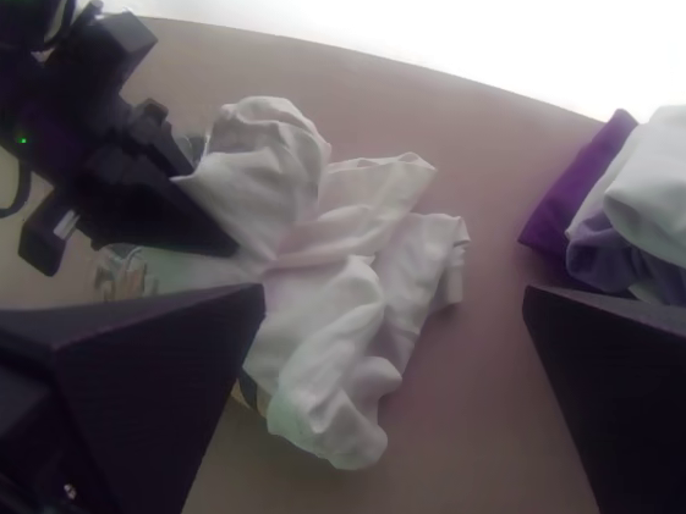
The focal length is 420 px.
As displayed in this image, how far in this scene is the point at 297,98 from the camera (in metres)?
0.43

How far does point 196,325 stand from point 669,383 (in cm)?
8.4

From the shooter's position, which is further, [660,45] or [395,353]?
[660,45]

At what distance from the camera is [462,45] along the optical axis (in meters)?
0.53

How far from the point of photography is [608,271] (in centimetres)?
22.2

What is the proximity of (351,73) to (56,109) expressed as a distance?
337mm

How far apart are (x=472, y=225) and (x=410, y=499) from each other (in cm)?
23.0

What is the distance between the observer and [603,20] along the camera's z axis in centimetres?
41.3

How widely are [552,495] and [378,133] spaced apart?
35.7cm

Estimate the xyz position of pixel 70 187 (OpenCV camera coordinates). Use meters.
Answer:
(-0.148, -0.030, 0.189)

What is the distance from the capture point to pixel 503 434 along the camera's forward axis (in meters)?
0.28

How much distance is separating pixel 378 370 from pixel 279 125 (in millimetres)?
149

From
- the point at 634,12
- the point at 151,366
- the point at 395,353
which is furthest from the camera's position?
the point at 634,12

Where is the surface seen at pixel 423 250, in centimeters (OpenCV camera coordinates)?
(5.5, -0.4, 28.7)

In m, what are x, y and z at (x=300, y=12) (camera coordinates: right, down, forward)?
(-0.084, -0.408, 0.624)

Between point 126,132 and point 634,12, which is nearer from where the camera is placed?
point 126,132

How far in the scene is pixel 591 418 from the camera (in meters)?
0.07

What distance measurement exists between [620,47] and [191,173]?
0.56 metres

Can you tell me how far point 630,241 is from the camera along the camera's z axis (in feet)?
0.62

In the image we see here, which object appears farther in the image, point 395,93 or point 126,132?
point 395,93

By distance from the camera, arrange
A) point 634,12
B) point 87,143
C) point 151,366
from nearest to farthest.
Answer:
point 151,366 → point 87,143 → point 634,12

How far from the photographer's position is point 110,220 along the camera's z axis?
0.661ft

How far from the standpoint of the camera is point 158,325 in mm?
67
